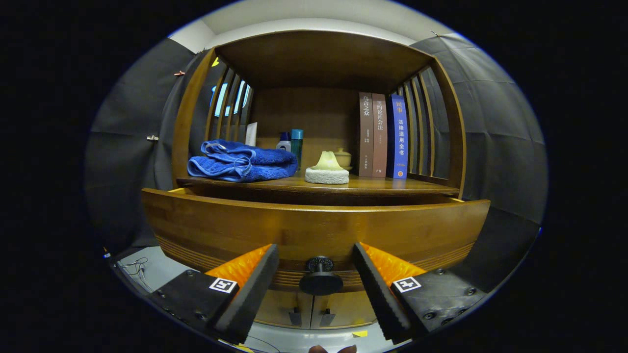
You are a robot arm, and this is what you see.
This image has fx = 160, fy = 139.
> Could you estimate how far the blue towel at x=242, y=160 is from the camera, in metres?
0.226 metres
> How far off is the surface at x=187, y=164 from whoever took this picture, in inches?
9.0 inches
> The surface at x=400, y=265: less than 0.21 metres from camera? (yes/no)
yes
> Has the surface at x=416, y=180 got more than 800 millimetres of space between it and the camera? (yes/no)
no
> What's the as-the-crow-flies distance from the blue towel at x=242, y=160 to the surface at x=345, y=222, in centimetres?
18.3 centimetres
